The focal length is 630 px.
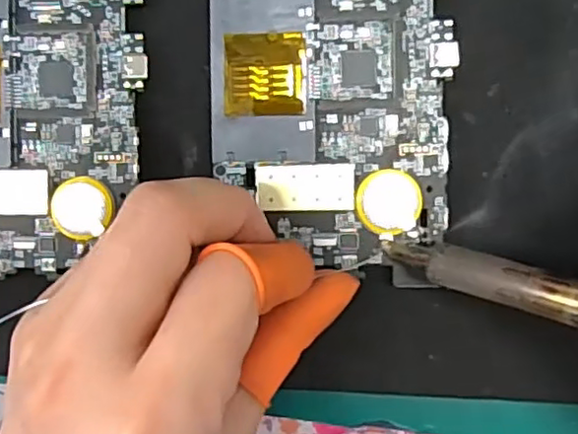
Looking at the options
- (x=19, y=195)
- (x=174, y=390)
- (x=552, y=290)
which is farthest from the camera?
(x=19, y=195)

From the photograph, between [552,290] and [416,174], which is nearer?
[552,290]

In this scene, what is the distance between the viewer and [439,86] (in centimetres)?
20.2

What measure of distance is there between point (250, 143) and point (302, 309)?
0.05 meters

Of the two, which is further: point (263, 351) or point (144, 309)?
point (263, 351)

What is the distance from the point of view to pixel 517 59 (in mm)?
210

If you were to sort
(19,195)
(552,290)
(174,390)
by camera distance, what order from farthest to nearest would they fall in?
1. (19,195)
2. (552,290)
3. (174,390)

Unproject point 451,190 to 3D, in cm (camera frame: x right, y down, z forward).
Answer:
(4.9, -0.8, 20.5)

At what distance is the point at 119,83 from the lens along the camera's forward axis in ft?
0.65

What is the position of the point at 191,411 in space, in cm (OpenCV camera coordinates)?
(-2.1, 4.1, 13.3)

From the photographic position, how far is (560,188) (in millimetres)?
212

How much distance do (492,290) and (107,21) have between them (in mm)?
139

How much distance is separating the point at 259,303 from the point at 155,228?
30 mm

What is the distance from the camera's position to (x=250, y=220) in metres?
0.17

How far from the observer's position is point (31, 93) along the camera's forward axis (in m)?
0.20

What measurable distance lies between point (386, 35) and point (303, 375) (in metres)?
0.11

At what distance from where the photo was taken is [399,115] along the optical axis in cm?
20.2

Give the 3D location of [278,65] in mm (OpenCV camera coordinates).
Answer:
(-4, -47, 196)

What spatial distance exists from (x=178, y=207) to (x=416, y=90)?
95 millimetres

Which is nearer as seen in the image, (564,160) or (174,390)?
(174,390)

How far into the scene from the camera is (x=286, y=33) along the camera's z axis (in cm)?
19.5

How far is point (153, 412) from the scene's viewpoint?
0.424 ft
